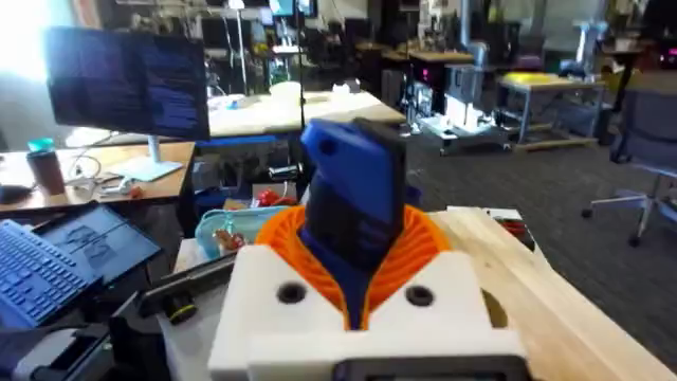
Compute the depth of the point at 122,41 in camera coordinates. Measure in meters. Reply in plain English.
It's about 1.40 metres away.
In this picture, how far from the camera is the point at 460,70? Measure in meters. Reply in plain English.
4.36 metres.
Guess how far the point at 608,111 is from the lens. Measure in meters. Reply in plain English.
Roughly 4.35 metres from the viewpoint.
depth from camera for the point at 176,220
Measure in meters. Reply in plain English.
Approximately 1.98 metres.
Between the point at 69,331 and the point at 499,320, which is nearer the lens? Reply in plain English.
The point at 69,331, I think.
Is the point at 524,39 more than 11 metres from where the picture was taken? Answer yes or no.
no
